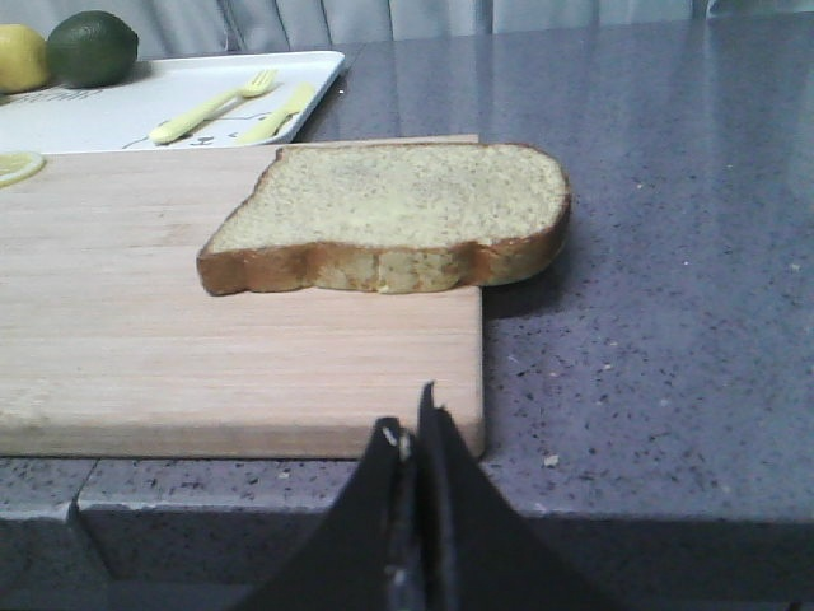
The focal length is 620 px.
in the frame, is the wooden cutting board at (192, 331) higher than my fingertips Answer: Yes.
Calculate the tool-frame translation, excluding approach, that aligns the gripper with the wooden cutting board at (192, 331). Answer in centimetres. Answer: Left 8.0 centimeters, down 2.3 centimeters.
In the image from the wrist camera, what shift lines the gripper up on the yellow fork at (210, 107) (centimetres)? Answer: Left 15.6 centimeters, up 3.3 centimeters.
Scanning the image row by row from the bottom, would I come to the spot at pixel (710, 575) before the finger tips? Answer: Yes.
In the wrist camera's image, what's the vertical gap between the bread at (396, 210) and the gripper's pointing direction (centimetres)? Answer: Up 1.1 centimeters.
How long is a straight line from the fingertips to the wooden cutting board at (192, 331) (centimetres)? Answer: Roughly 13.7 centimeters.
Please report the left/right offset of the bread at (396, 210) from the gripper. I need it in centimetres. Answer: Left 0.7 centimeters.
